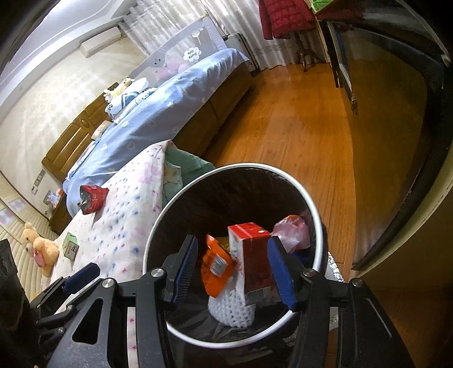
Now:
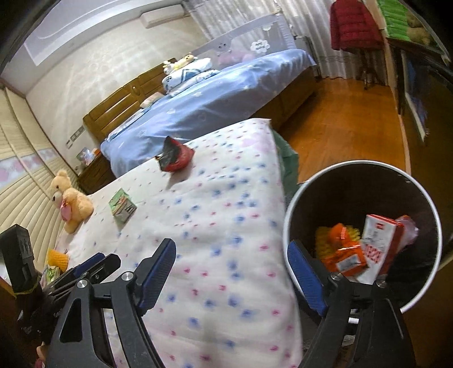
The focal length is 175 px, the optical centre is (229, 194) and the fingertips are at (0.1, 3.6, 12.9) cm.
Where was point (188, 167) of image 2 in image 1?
[103, 206]
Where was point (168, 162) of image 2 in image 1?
[86, 206]
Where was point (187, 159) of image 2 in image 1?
[100, 200]
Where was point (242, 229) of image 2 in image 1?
[115, 257]
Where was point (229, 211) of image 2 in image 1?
[114, 243]
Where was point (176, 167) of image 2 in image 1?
[92, 209]
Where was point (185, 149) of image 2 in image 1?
[96, 192]
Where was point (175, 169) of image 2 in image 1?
[94, 210]
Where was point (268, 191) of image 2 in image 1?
[137, 221]
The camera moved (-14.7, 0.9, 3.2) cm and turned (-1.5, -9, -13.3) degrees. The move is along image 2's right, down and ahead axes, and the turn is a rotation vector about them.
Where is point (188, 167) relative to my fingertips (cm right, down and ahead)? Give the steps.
In image 1: (103, 206)
Lens distortion: too large to triangulate
Depth ≈ 31.9 cm
Right of the camera ≈ -7.8 cm
Down from the camera ≈ -5.1 cm
From the fingertips = (right, down, depth) - fingertips = (-7.8, -5.1, 31.9) - (0.1, 3.6, 12.9) = (-7.9, -8.7, 19.0) cm
If I closed now, would that point be between the fingertips? no
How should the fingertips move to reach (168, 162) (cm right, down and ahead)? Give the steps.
In image 1: (86, 206)
Lens distortion: too large to triangulate
Depth ≈ 28.3 cm
Right of the camera ≈ -10.6 cm
Down from the camera ≈ -5.5 cm
From the fingertips = (right, down, depth) - fingertips = (-10.6, -5.5, 28.3) - (0.1, 3.6, 12.9) = (-10.7, -9.1, 15.4) cm
If I closed now, would that point be between the fingertips? no
